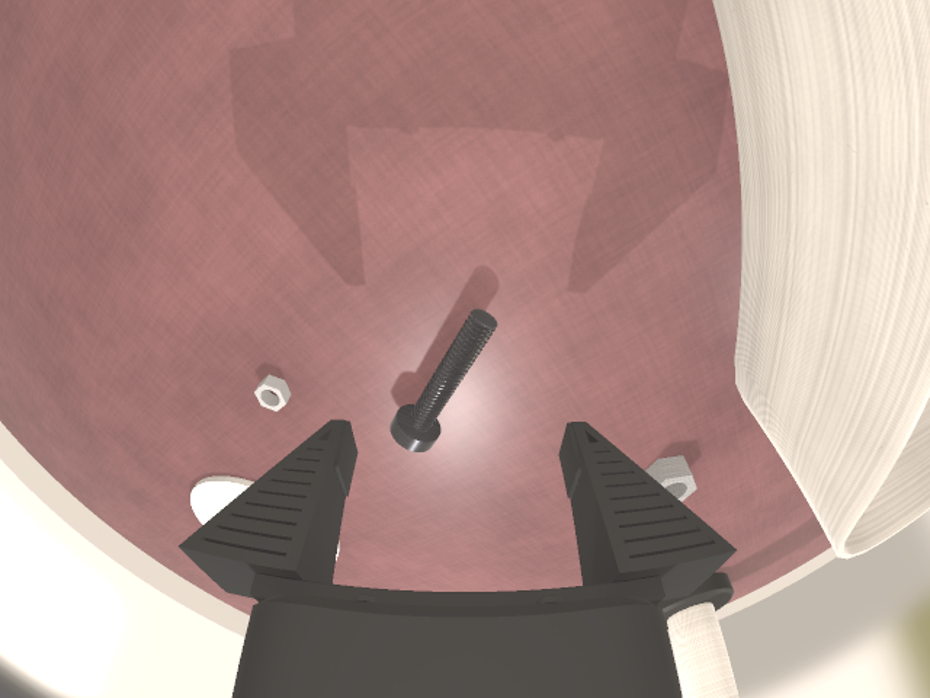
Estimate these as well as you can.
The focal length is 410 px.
- For alignment with the nut at (x=269, y=397), what lateral step should the arm take? Measure in centimeters. No need to be exact. Return JSON. Positive means right.
- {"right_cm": -8}
- Do you know how far the fingertips are from the nut at (x=672, y=474)? Measure in centimeters. No need to be exact. Return JSON.
- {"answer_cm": 12}
- left/right distance from the fingertips to pixel (x=250, y=250)
Measure in centimeters. No need to be exact. Return JSON. Count right as positive.
- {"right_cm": -7}
- does the tool need to go right to center on pixel (x=209, y=490)
Return JSON.
- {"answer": false}
- sideways move needed to align with pixel (x=178, y=221)? Measure in centimeters. No need to be exact. Return JSON. Use signs: + is right.
- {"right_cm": -10}
